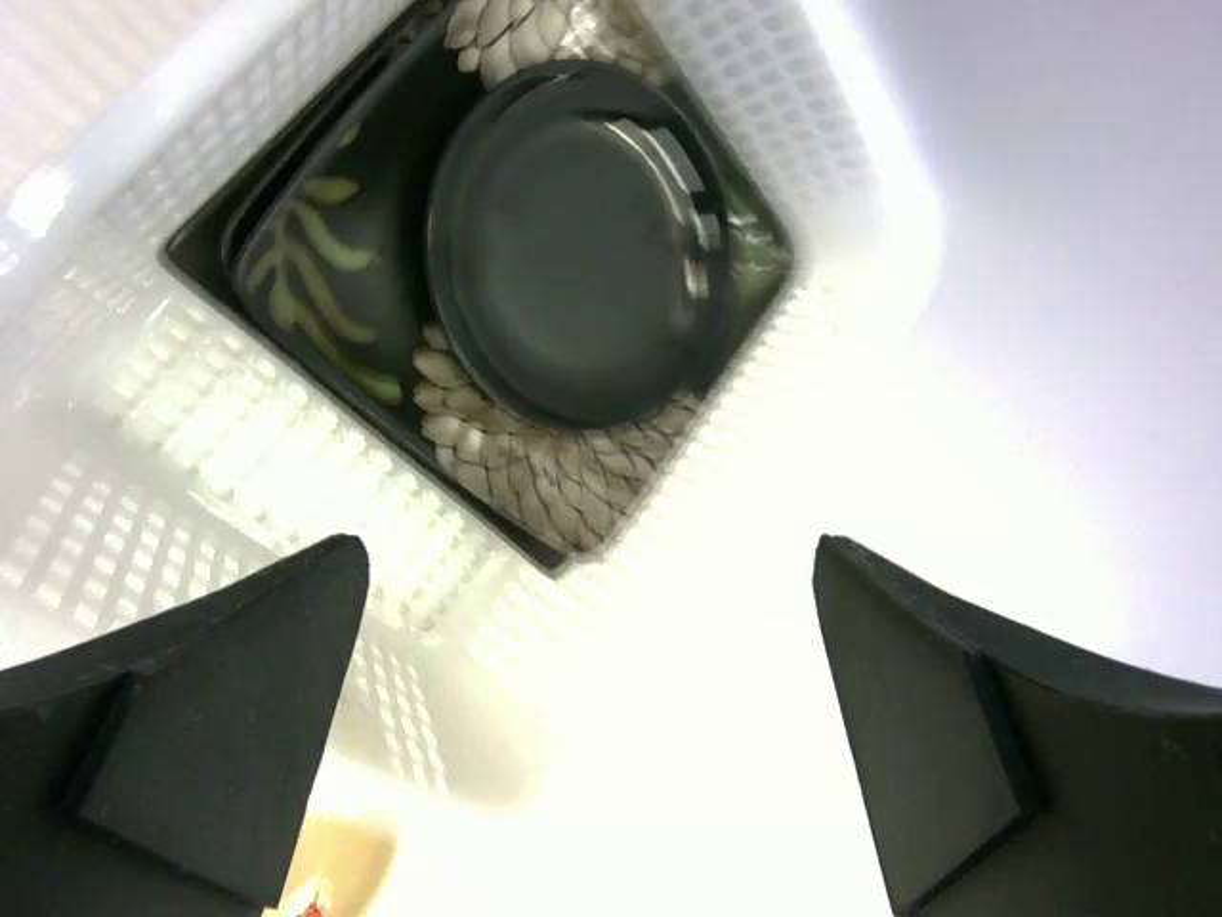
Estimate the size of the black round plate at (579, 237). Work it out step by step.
Physical size ≈ 14.7 cm
Edge pixels: (578, 63), (578, 426)
Apparent size = 426 - 63 = 363 px
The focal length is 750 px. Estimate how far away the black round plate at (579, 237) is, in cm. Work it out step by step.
Distance from the camera = focal length × physical size / apparent size = 750 × 14.7 / 363 = 30.4 cm
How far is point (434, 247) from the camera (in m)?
0.28
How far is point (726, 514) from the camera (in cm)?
33.8
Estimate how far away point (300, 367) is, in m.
0.27
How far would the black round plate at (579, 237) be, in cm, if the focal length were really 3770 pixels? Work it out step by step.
Distance from the camera = focal length × physical size / apparent size = 3770 × 14.7 / 363 = 152.7 cm
